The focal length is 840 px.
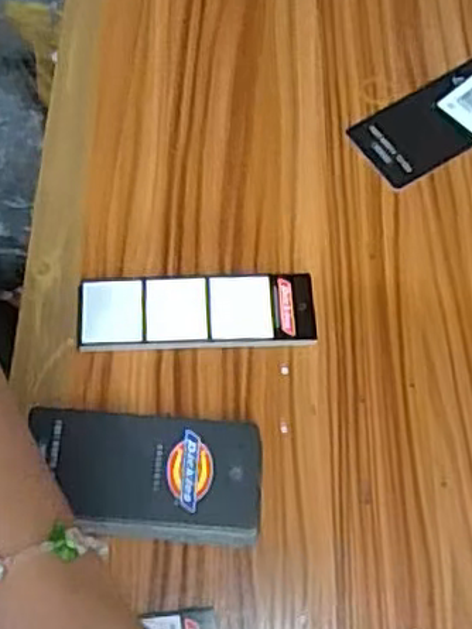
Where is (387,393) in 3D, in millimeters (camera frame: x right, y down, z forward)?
(75, 39, 430)

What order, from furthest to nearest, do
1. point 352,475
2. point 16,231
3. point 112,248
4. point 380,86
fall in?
point 16,231, point 380,86, point 112,248, point 352,475

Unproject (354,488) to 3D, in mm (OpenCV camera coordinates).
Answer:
(55, 83, 411)

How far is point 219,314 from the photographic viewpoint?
1.416ft

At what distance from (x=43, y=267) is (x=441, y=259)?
21.6cm

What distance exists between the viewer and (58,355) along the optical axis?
0.430 meters

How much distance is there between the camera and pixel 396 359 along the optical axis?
437mm

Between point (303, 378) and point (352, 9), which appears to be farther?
point (352, 9)

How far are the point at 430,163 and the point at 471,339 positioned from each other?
107 millimetres

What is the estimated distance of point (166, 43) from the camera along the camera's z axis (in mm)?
519

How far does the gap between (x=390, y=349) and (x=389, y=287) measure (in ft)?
0.118

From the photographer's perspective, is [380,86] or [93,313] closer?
[93,313]

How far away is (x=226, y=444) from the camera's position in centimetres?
39.2

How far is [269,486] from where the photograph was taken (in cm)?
40.7

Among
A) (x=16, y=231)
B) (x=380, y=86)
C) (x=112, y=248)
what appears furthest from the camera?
(x=16, y=231)

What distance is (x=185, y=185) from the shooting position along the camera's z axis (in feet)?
1.574

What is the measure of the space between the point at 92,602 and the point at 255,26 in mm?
381

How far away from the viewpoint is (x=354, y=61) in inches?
20.20

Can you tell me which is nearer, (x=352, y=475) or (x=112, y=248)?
(x=352, y=475)

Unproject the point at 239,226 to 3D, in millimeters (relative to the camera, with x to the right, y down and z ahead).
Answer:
(1, -49, 467)

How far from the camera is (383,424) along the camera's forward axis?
1.389ft

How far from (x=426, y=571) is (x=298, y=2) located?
0.346m

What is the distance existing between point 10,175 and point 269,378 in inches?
13.11
